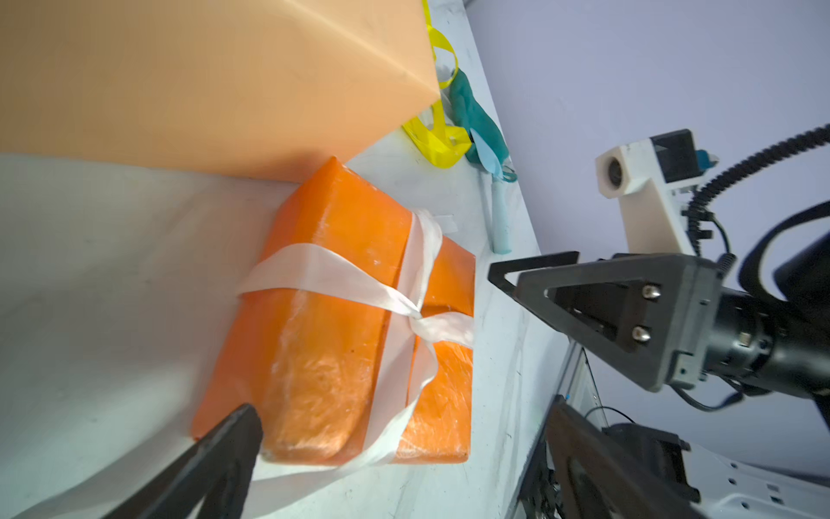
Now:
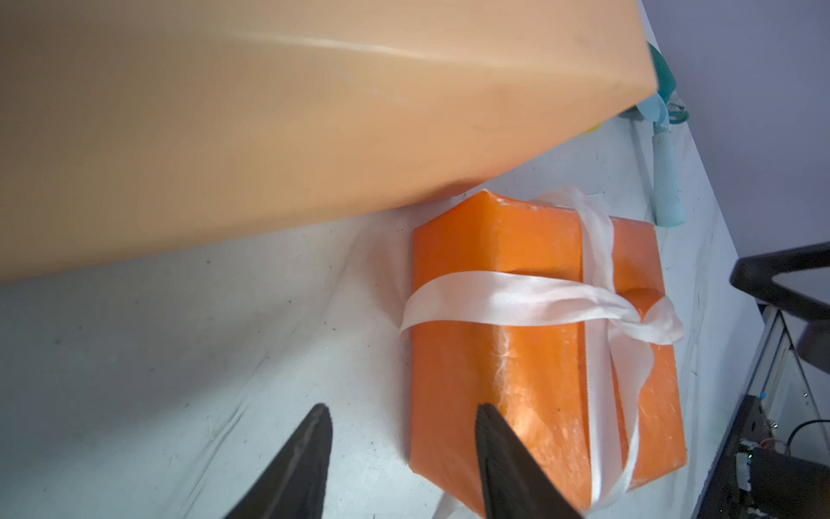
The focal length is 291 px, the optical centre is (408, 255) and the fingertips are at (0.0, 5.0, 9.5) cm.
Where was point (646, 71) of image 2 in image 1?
[427, 76]
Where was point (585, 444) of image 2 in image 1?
[370, 390]
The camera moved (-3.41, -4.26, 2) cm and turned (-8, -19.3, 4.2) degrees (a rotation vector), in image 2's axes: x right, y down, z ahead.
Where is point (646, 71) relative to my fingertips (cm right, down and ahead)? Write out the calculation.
In image 1: (427, 76)
Lens distortion: small
Without the rotation = (427, 76) rotated by (8, 19.3, -4.2) degrees = (522, -9)
Parallax in x = 522 - 646 = -124 px
Pixels from centre = 522 - 408 = 114 px
Depth = (focal length * move right - pixels from centre * move ahead) / parallax = (291 * (-3.41) - 114 * 2) / (-124) = (-992.31 - 228) / (-124) = -1220.31 / (-124) = 9.8 cm
Right of the camera ~ 8.1 cm
Down from the camera ~ -5.9 cm
Offset = (right, down, depth) - fingertips = (8.1, -5.9, 9.8) - (0.0, 5.0, 9.5) = (8.1, -10.9, 0.3) cm
Between the fingers? no
